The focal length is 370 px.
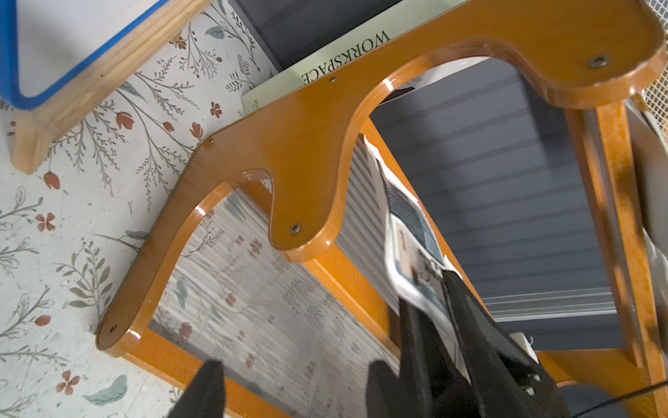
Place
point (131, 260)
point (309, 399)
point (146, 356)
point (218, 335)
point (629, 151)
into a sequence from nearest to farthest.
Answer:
1. point (629, 151)
2. point (146, 356)
3. point (131, 260)
4. point (218, 335)
5. point (309, 399)

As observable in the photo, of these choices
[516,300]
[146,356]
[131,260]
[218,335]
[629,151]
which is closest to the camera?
[629,151]

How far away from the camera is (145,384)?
0.258m

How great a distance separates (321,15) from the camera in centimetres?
47.6

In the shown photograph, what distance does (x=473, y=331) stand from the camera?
20.9 cm

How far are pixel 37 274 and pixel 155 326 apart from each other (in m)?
0.089

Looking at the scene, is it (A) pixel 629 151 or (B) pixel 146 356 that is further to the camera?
(B) pixel 146 356

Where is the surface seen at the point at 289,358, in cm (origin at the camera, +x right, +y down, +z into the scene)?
(-4.8, 14.3, 39.5)

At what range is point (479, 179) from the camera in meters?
0.653

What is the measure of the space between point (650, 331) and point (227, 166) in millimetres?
298

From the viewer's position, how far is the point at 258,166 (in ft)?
0.796

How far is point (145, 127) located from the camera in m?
0.294

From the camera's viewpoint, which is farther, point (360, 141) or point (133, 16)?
point (360, 141)

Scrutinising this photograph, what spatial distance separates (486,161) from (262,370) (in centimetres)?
46.3

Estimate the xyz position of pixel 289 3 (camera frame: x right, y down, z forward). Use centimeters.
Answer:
(-6.0, -26.0, 46.9)

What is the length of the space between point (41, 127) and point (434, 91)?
1.612 feet

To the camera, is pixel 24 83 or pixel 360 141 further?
pixel 360 141

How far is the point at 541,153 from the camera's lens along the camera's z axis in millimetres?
597

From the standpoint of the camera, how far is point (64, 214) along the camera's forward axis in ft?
0.748

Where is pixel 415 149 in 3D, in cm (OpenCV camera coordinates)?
(13.1, -9.5, 62.3)

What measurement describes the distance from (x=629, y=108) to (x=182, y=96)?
32.3 cm

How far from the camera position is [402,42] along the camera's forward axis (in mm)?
237

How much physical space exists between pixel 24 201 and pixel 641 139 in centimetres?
32.4
